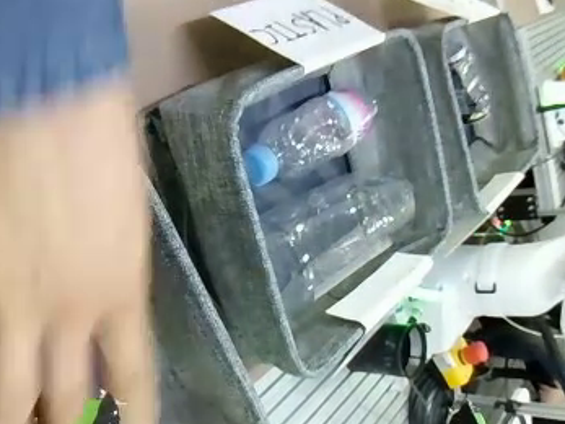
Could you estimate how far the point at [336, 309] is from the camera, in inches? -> 21.1in
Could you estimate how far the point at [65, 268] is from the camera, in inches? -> 7.9in
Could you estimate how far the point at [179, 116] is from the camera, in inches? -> 15.9in
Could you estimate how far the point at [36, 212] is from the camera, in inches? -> 7.6in
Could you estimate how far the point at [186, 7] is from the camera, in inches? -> 18.6in
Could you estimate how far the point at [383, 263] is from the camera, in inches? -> 24.1in
